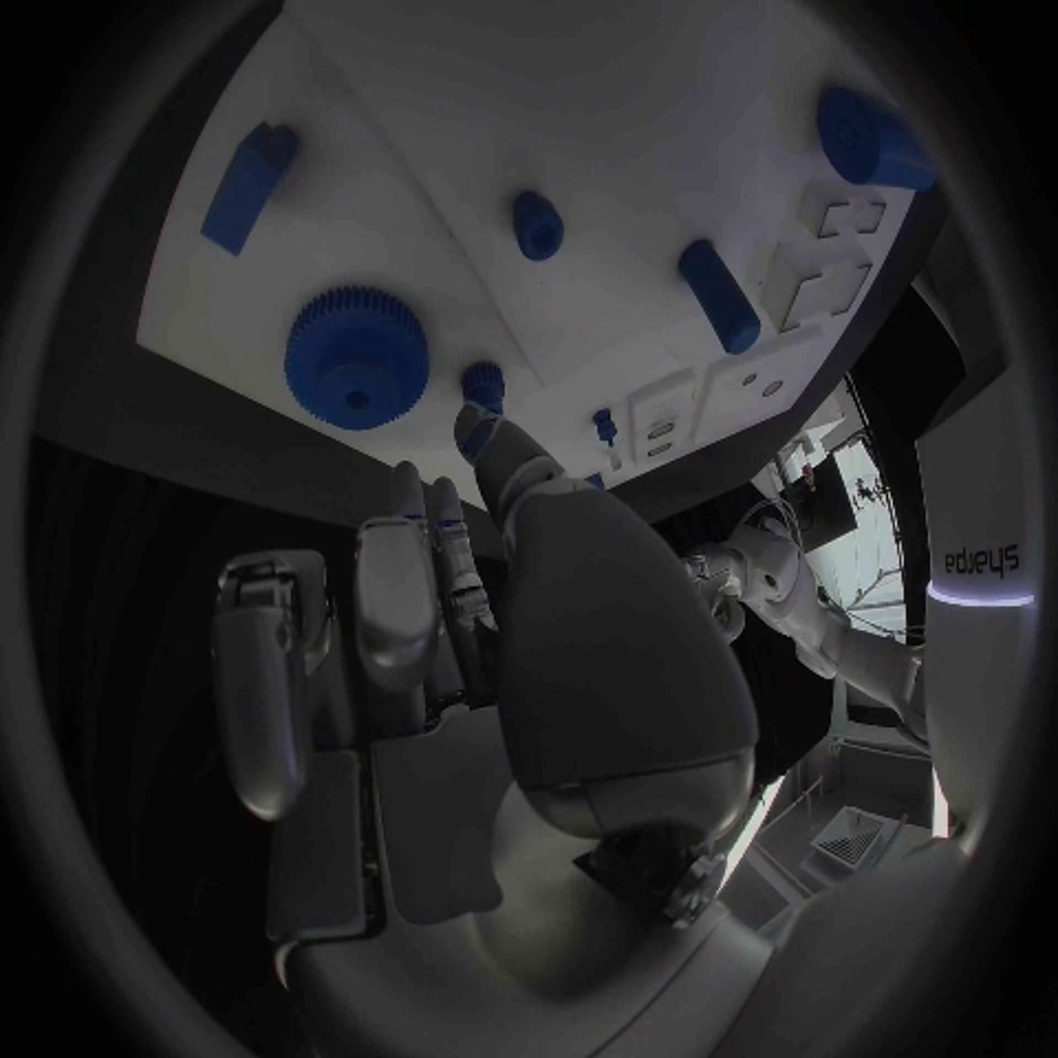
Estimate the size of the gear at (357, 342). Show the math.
Real span ≈ 5.1 cm
Edge pixels: (357, 287), (357, 430)
Span in pixels = 430 − 287 = 143 px
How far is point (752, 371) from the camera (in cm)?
18.2
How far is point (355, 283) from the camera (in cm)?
8.4
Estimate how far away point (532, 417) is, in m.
0.195
